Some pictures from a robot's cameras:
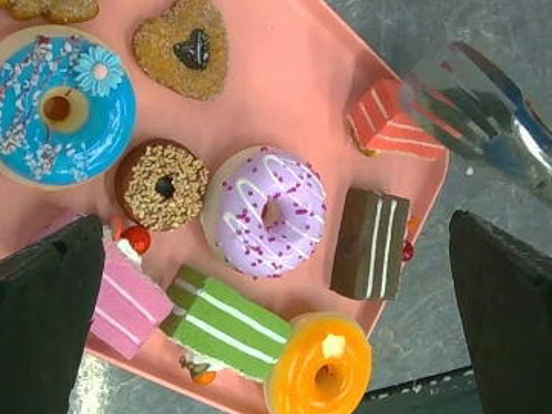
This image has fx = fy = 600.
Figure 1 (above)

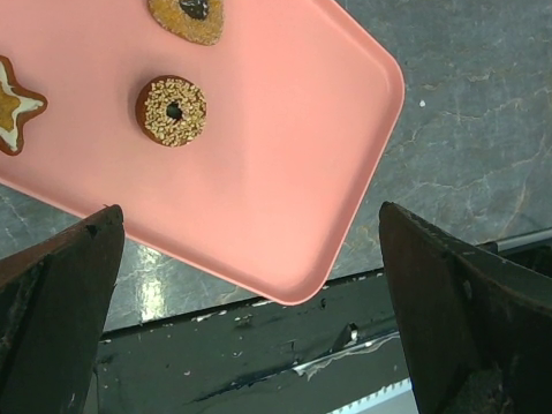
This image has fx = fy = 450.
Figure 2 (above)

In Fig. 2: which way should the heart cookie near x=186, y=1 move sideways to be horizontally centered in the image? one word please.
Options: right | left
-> right
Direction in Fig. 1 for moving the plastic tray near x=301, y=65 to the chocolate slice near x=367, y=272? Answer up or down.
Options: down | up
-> down
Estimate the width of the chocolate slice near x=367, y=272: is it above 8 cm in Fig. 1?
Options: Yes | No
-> No
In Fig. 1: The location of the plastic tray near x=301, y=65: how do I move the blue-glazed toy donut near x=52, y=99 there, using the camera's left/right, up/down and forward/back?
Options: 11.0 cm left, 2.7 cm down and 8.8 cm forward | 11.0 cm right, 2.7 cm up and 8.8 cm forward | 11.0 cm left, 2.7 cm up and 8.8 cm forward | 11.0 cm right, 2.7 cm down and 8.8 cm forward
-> 11.0 cm right, 2.7 cm up and 8.8 cm forward
